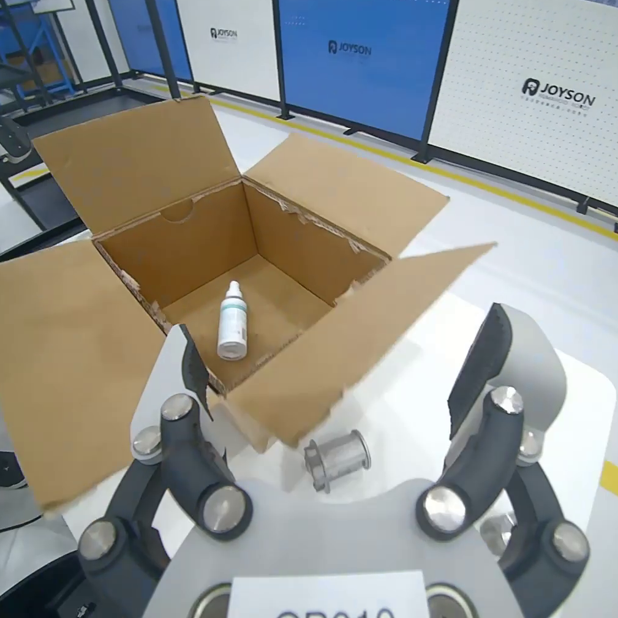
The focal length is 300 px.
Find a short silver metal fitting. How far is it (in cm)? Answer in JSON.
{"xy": [335, 460], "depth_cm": 31.7}
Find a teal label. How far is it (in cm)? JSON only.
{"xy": [232, 328], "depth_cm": 40.5}
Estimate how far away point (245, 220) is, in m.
0.516
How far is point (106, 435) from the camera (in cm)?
19.5
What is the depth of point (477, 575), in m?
0.053
